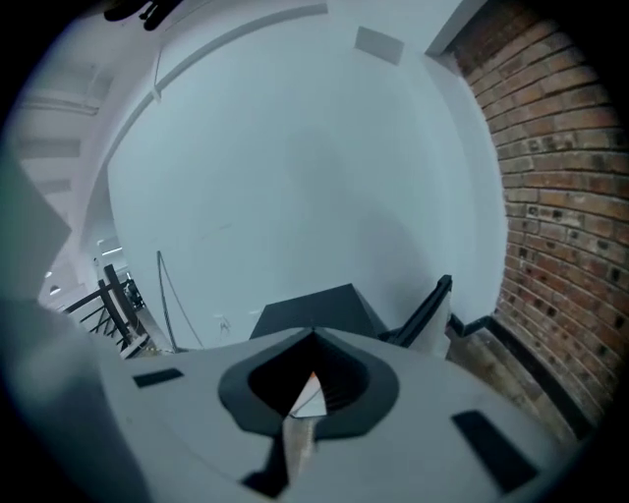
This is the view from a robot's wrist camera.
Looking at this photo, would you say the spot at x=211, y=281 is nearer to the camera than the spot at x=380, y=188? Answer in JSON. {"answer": false}
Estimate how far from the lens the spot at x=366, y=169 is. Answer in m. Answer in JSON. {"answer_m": 0.548}
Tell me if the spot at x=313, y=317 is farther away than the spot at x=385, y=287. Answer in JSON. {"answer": false}
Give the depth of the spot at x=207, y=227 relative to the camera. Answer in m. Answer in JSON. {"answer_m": 0.658}
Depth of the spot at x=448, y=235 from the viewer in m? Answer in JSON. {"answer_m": 0.569}
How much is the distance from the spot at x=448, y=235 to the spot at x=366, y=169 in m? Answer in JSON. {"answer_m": 0.503}
